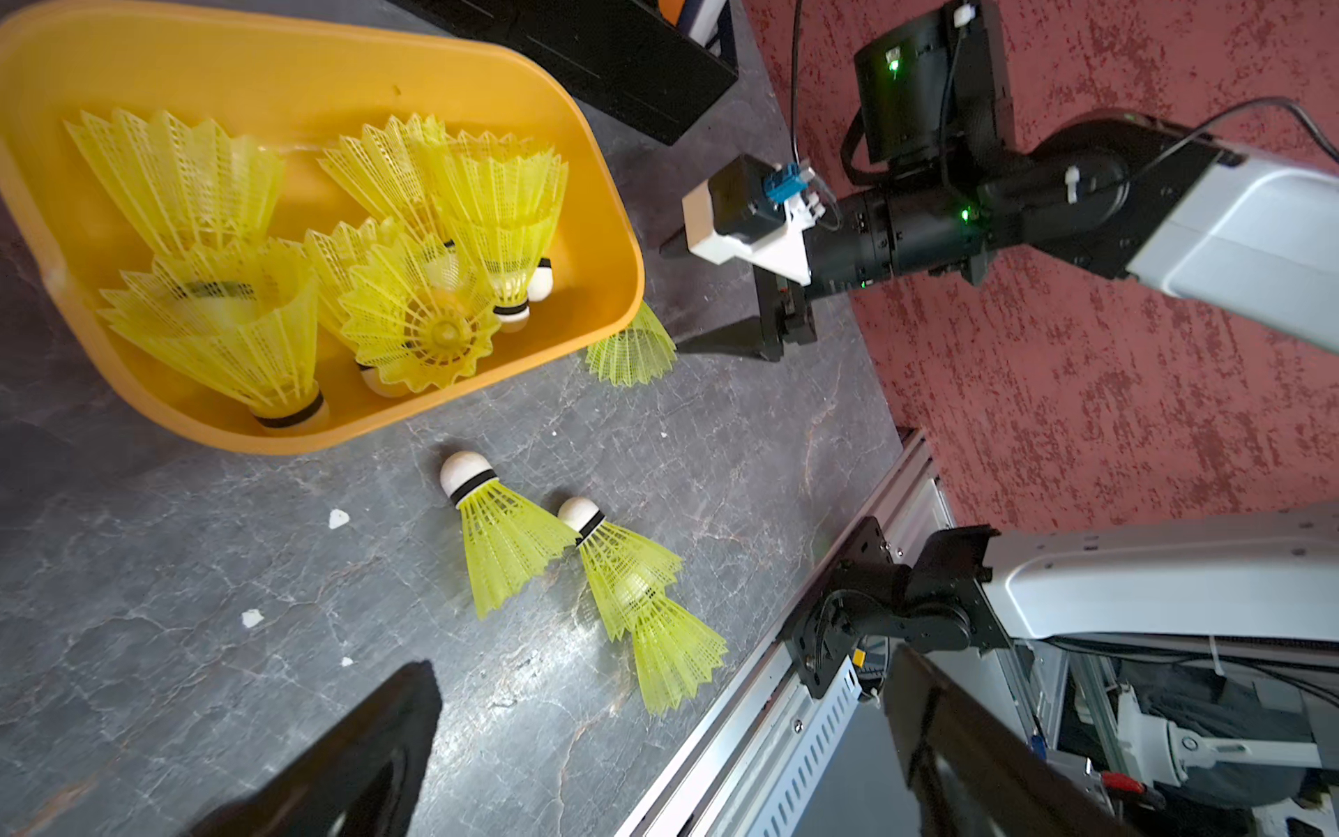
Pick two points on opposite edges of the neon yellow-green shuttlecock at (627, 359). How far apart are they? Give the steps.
Physical size ≈ 5.9 cm
Edges: (604, 379), (664, 329)
Apparent size = √((664 - 604)² + (379 - 329)²) = 78 px
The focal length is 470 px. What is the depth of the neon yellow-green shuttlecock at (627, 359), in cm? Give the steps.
Distance from the camera = focal length × physical size / apparent size = 470 × 5.9 / 78 = 35.6 cm
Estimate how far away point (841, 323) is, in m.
0.600
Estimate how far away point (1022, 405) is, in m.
0.598
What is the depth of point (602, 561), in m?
0.293
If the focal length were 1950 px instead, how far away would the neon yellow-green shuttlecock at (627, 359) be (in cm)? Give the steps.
Distance from the camera = focal length × physical size / apparent size = 1950 × 5.9 / 78 = 147.5 cm
